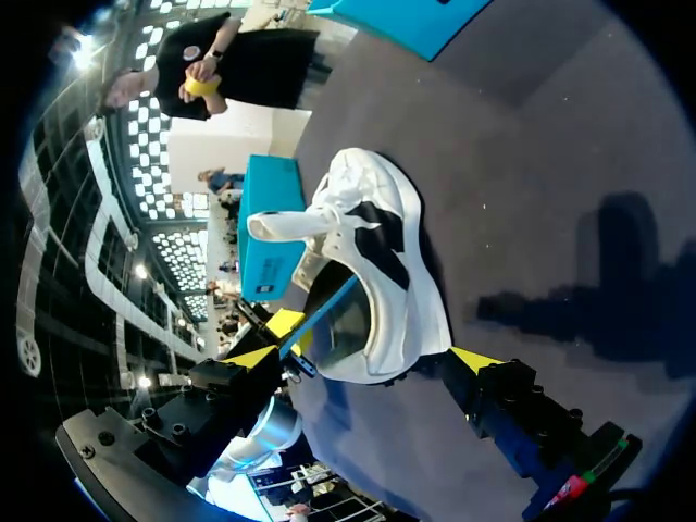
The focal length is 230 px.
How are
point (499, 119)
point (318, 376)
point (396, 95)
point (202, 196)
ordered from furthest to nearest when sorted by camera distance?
1. point (202, 196)
2. point (318, 376)
3. point (396, 95)
4. point (499, 119)

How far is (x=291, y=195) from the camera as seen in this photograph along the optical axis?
532mm

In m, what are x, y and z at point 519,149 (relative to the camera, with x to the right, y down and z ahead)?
(0.131, -0.099, 0.140)

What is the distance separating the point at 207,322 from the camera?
19.474 feet

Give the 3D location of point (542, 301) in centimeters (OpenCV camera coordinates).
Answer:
(13.9, 2.7, 13.7)

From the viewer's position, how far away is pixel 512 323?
0.16 meters

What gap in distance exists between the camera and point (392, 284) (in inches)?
7.79

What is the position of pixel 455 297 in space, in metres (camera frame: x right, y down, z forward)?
(0.090, 0.029, 0.209)

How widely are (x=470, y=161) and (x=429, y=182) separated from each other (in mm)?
54

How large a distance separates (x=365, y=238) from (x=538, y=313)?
165 mm

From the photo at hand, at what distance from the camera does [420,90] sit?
218 mm

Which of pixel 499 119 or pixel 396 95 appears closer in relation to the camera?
pixel 499 119

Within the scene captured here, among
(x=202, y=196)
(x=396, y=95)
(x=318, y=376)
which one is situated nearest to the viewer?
(x=396, y=95)

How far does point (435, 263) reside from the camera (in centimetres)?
22.9

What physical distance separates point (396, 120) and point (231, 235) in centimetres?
708.9

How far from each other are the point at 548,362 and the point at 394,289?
0.15 m

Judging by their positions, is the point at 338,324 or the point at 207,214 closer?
the point at 338,324

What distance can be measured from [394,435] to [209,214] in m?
7.10

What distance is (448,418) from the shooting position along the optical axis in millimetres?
207

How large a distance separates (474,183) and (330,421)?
59.6 centimetres

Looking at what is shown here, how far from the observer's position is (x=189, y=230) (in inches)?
212.68

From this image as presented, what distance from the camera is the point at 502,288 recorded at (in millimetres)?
167

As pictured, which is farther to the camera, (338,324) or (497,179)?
(338,324)
